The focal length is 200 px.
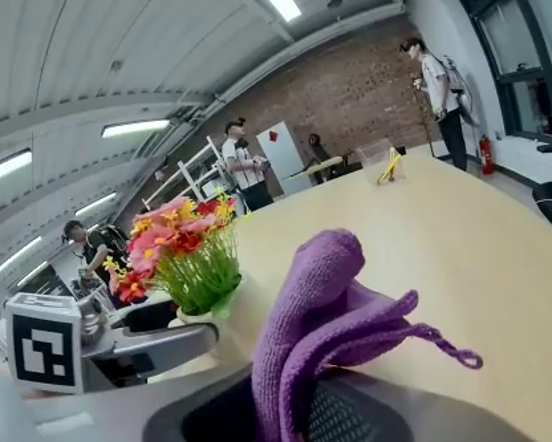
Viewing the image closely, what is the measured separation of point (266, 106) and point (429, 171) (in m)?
3.959

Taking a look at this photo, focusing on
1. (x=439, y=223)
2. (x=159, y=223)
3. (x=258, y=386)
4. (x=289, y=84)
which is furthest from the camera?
(x=289, y=84)

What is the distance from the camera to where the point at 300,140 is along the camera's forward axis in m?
3.796

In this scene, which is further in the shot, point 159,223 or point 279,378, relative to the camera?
point 159,223

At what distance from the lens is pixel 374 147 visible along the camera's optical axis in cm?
60.7

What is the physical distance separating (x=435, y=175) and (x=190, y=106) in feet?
15.325

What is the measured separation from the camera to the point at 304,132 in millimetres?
3714

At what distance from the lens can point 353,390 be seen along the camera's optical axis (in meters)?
0.064

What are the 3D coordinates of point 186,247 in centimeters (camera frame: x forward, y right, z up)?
(17.2, -8.1, -2.2)

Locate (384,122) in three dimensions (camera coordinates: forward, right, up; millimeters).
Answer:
(3104, 1782, 1730)

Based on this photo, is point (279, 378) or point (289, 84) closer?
point (279, 378)

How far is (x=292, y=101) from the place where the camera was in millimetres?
3580

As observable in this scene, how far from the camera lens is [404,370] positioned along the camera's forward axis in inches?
4.49

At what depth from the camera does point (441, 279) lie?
0.175 meters

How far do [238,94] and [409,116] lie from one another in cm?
308.9

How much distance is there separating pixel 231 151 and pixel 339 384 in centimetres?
248.7

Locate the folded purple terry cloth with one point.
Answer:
[309,325]

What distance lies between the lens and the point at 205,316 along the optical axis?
18.5 centimetres
